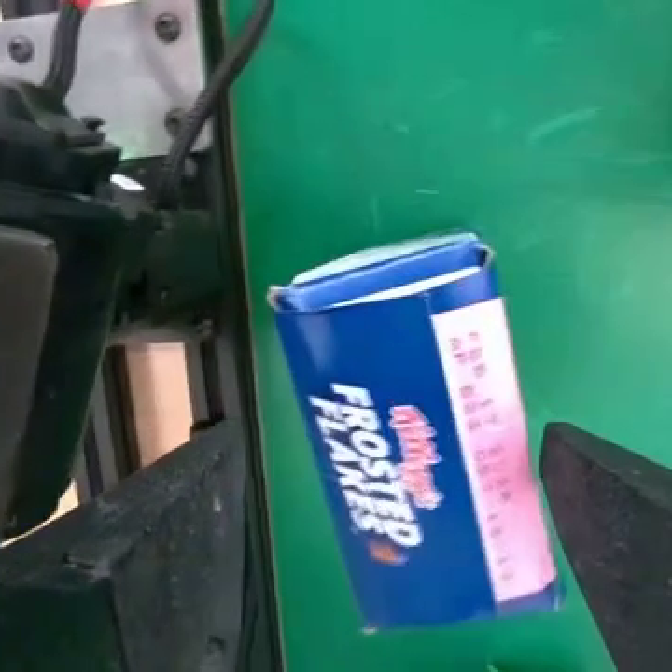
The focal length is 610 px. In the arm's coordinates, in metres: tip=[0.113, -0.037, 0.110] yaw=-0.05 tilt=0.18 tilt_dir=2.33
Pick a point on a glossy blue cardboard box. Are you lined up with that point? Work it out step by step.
Glossy blue cardboard box: pixel (419, 430)
Going straight down, the gripper lands at: (395, 447)
Gap right in the image ≈ 0.005 m
Gap up in the image ≈ 0.004 m
Image right, in the arm's axes = (cos(yaw), sin(yaw)) = (cos(-0.05), sin(-0.05)) = (0.999, -0.050)
Image up, in the arm's axes = (-sin(yaw), cos(yaw)) = (0.050, 0.999)
Move = gap right × image right + gap up × image up = 0.005 × (0.999, -0.050) + 0.004 × (0.050, 0.999) = (0.005, 0.004) m
Target = tip + move = (0.113, -0.037) + (0.005, 0.004) = (0.118, -0.033) m
Length of the move = √(0.005² + 0.004²) = 0.006 m
Lined up (within 0.02 m)? 0.006 < 0.02, so yes
